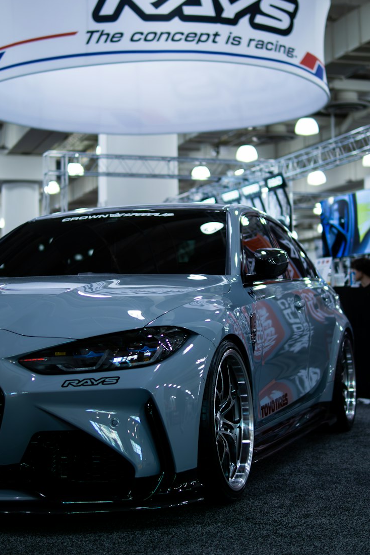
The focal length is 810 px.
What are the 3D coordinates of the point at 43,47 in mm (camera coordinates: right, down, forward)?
(-1236, -2009, 6959)

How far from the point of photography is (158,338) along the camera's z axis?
9.67 feet

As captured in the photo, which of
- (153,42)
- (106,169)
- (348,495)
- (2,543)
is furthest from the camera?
(106,169)

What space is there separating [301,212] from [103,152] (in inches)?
946

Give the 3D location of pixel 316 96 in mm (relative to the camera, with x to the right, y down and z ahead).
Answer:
(1399, -1934, 8580)

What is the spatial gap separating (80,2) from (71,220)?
3100 millimetres

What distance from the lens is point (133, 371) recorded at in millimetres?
2824

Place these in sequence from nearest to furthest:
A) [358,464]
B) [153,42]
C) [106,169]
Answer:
[358,464], [153,42], [106,169]

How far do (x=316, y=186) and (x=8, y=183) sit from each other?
10.4 m

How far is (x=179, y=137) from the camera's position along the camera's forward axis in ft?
75.1

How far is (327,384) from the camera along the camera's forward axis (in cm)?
506

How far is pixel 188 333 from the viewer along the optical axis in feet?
10.00

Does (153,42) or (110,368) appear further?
(153,42)

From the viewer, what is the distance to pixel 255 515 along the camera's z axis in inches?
126

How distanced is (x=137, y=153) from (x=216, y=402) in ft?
35.4

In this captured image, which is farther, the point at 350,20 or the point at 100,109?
the point at 350,20

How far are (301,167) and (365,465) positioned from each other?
18.7 metres

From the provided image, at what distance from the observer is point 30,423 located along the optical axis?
2.76 meters

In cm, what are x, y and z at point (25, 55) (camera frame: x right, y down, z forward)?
(-140, -196, 701)

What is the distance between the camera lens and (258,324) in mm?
3774

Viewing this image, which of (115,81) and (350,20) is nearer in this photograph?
(115,81)

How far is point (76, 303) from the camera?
3127 mm

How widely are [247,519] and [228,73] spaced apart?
740 centimetres
